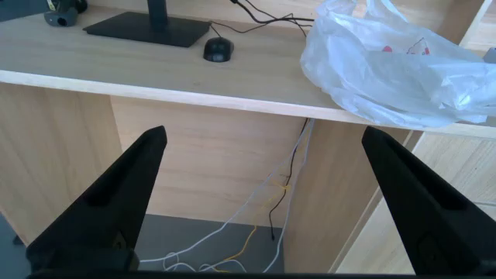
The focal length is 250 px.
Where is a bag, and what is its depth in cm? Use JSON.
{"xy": [388, 66], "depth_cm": 27.0}
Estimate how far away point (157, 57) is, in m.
0.421
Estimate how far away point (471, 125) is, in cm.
30.0
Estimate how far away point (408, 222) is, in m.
0.094
